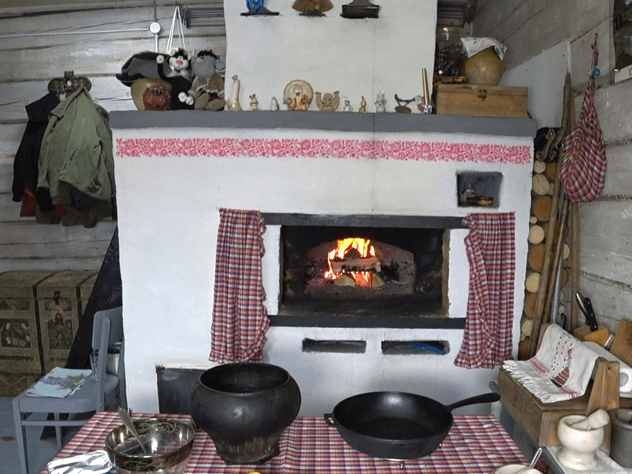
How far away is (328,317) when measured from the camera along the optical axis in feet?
9.63

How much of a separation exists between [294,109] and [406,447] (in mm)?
1817

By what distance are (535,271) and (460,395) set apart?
2.46 ft

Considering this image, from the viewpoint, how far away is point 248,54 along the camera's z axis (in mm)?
2961

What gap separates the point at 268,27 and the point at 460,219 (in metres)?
1.38

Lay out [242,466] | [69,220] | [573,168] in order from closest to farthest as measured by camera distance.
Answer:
[242,466]
[573,168]
[69,220]

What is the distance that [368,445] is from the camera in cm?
163

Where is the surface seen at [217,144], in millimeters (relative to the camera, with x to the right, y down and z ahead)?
(-486, -454, 2846)

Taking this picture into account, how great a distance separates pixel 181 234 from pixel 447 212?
135cm

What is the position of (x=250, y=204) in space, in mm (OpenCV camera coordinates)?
(-327, -161, 2891)

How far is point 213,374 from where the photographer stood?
1.77m

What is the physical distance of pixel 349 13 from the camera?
114 inches

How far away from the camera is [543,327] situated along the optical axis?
286 cm

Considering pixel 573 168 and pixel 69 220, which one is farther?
pixel 69 220

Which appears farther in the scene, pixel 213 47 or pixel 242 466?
pixel 213 47

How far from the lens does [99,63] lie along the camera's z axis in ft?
15.4

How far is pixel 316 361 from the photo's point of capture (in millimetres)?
2977

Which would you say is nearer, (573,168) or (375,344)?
(573,168)

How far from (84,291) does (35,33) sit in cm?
219

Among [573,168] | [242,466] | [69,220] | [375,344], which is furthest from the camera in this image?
[69,220]

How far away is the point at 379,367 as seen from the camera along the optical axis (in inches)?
117

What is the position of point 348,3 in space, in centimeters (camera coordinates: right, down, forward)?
(16, -116, 288)

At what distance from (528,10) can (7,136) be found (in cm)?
410
